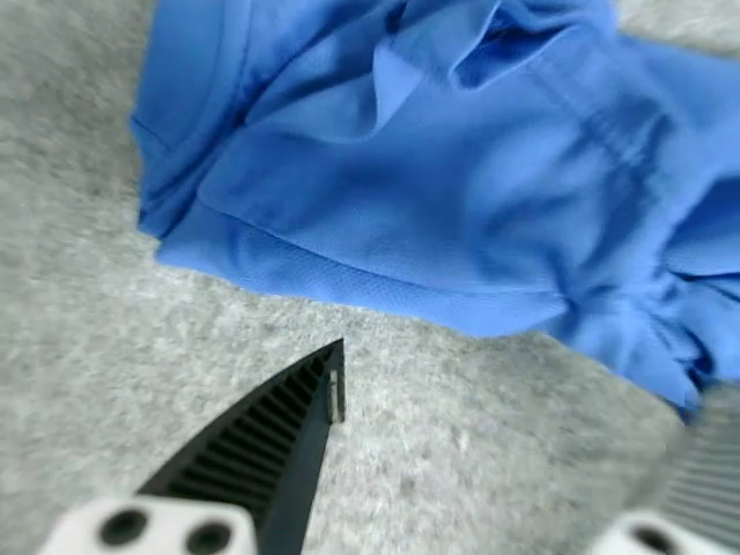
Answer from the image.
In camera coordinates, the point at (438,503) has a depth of 19 cm.
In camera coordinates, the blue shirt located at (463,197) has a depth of 16 cm.
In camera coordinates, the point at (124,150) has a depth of 17 cm.
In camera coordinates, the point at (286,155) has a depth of 16 cm.
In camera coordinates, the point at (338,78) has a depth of 16 cm.
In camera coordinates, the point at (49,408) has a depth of 18 cm.
